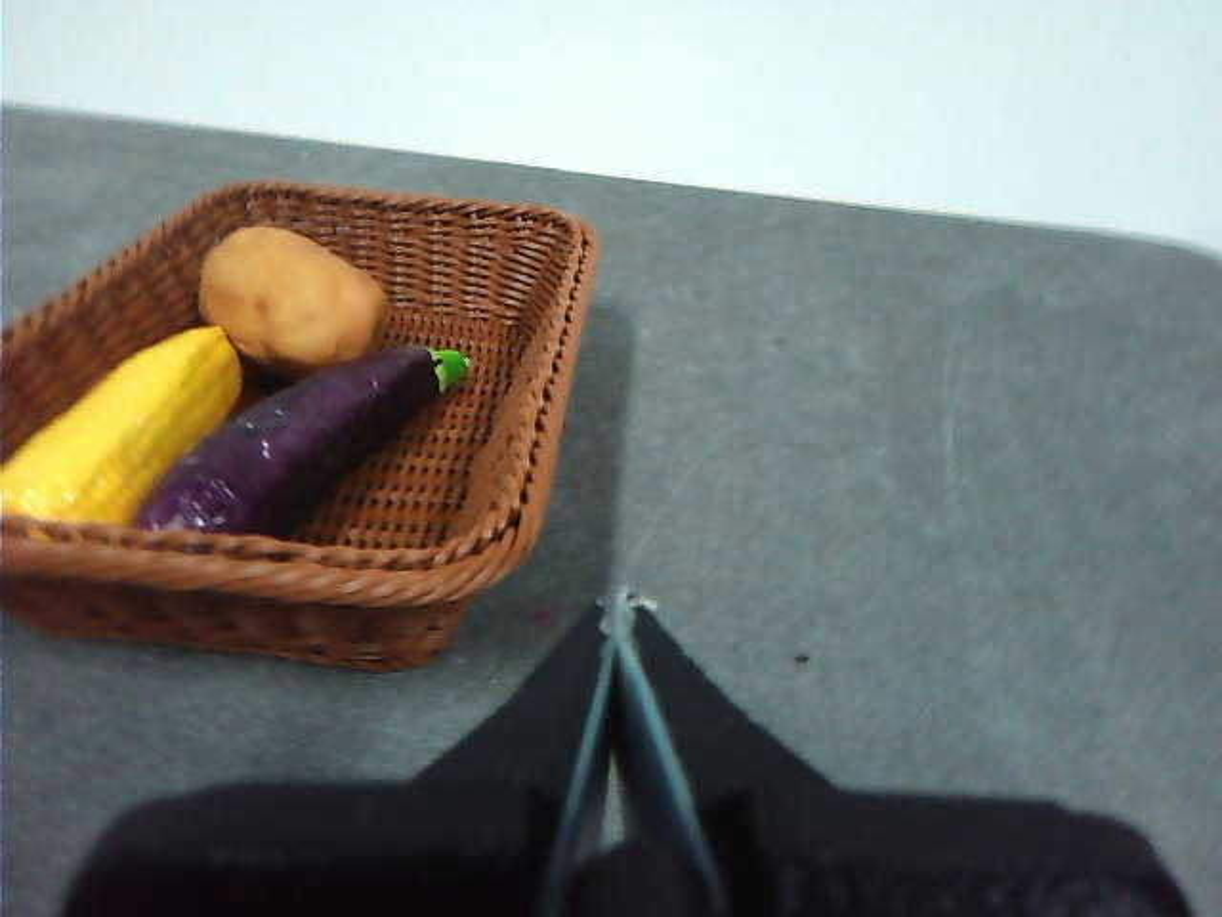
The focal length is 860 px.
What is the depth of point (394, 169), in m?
0.691
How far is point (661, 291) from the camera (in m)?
0.539
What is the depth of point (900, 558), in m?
0.342
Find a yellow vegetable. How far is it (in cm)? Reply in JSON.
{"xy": [121, 426], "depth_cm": 27.2}
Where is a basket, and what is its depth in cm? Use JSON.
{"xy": [518, 461], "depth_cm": 25.7}
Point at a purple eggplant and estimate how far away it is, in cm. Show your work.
Pixel: (296, 440)
Edges: (256, 403), (331, 492)
Span in pixels = √((331 - 256)² + (492 - 403)²) = 116 px
True span ≈ 3.9 cm
Distance from the camera = focal length × true span / span in pixels = 860 × 3.9 / 116 = 28.9 cm
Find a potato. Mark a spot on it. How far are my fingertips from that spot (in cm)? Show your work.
Where the fingertips would meet: pixel (625, 621), depth ≈ 13.4 cm
Potato: pixel (293, 295), depth ≈ 33.7 cm
Forward = object depth - fingertip depth = 33.7 - 13.4 = 20.3 cm
Right of the fingertips ≈ -13.0 cm
Down from the fingertips ≈ -8.9 cm
Straight-line distance = √(forward² + right² + down²) = √(20.3² + (-13.0)² + (-8.9)²) = 25.7 cm
